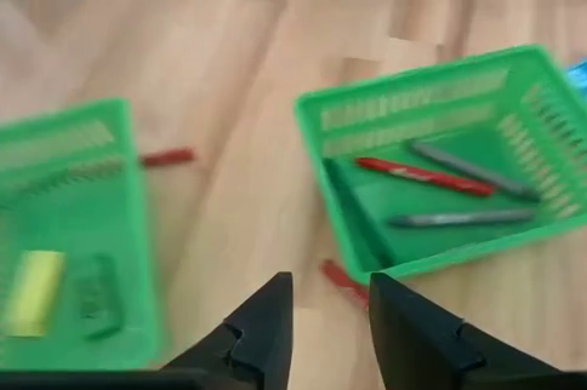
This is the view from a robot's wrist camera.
Operator: To move the view from the red crayon near (402,170) over to the small yellow eraser near (40,268), should the camera pan right or left?
Robot: left
Operator: Which direction, as seen by the camera, would carry the red crayon near (402,170) toward the small yellow eraser near (40,268) rather than away from it: right or left?
Robot: left
Operator: Is the gripper's right side, from the camera's view, the side facing the grey crayon near (423,149)?
Robot: yes
Operator: Swinging the camera right or left: which one points it more at the grey crayon near (423,149)?
Robot: right
Operator: With image rows numbered from the top starting at zero, is the row number of the small yellow eraser near (40,268) larger than that of the grey crayon near (423,149)?
Robot: yes
